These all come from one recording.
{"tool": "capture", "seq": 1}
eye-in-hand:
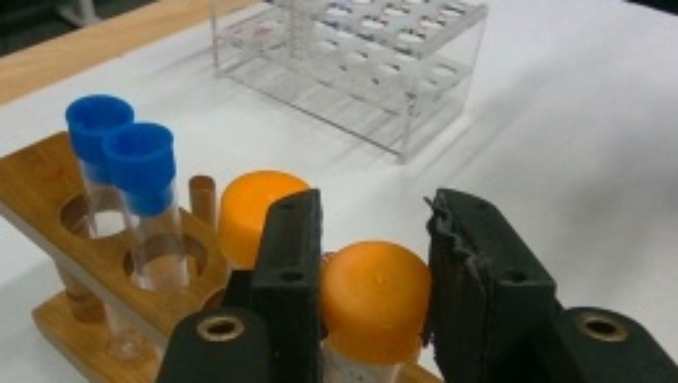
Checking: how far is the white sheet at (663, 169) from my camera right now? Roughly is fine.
around 36cm
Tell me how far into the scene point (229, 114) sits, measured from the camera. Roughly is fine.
around 37cm
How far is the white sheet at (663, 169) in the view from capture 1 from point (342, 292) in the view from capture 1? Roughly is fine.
around 33cm
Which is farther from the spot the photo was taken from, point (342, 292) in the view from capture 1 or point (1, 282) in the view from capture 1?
point (1, 282) in the view from capture 1
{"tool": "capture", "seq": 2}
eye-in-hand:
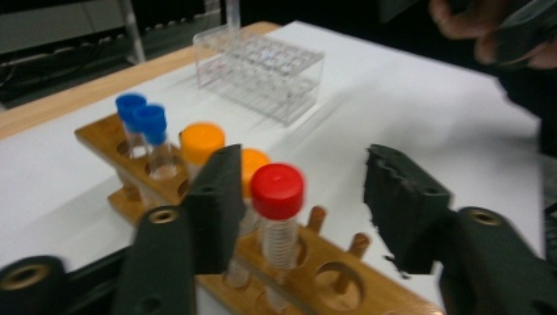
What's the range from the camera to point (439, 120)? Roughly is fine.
around 40cm
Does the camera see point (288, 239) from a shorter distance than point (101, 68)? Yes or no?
yes
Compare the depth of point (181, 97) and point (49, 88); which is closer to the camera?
point (181, 97)
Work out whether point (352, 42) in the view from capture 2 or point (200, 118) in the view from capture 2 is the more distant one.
point (352, 42) in the view from capture 2
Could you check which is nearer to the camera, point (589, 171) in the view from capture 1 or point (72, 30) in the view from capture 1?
point (589, 171) in the view from capture 1
